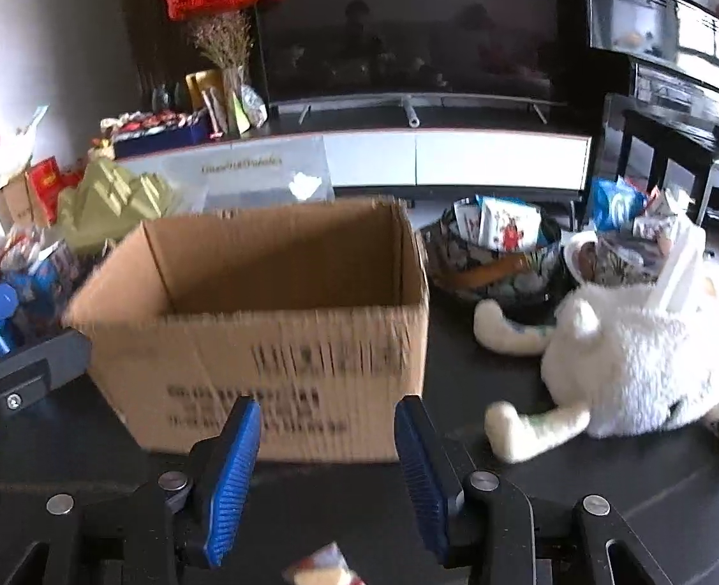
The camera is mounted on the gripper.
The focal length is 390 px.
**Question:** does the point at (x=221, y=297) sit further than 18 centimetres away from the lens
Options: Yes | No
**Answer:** Yes

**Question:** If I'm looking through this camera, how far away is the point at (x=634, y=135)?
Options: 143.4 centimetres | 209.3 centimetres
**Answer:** 143.4 centimetres

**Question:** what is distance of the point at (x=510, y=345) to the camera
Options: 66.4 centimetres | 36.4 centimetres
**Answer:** 36.4 centimetres

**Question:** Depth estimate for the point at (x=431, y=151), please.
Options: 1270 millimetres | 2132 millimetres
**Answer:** 1270 millimetres

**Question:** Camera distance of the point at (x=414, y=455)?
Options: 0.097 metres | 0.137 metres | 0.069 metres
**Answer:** 0.097 metres

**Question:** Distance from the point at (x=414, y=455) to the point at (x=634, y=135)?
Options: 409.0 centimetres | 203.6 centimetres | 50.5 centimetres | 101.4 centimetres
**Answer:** 203.6 centimetres

